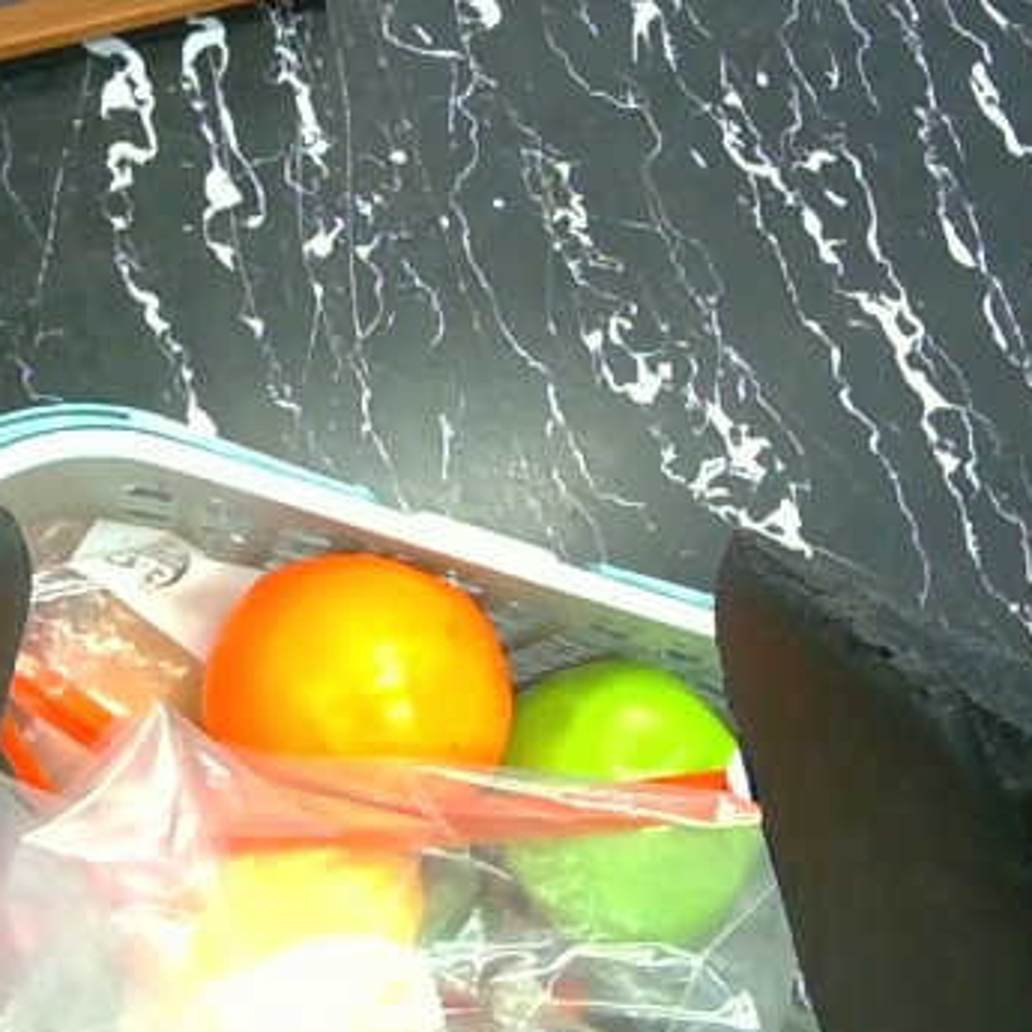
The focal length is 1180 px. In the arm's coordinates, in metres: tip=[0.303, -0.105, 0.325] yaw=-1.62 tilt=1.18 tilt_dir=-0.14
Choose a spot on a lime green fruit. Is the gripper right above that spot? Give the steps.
Lime green fruit: at (599, 719)
Spot straight below the gripper: (251, 643)
Gap right in the image: about 0.095 m
Gap up in the image: about -0.016 m
Image right, in the arm's axes = (cos(yaw), sin(yaw)) = (cos(-1.62), sin(-1.62)) = (-0.049, -0.999)
Image up, in the arm's axes = (-sin(yaw), cos(yaw)) = (0.999, -0.049)
Move = gap right * image right + gap up * image up = 0.095 * (-0.049, -0.999) + (-0.016) * (0.999, -0.049) = (-0.021, -0.094) m
Target = tip + move = (0.303, -0.105) + (-0.021, -0.094) = (0.282, -0.199) m
Distance to move = sqrt((-0.021)^2 + (-0.094)^2) = 0.096 m
Lined up (within 0.02 m)? 0.096 >= 0.02, so no
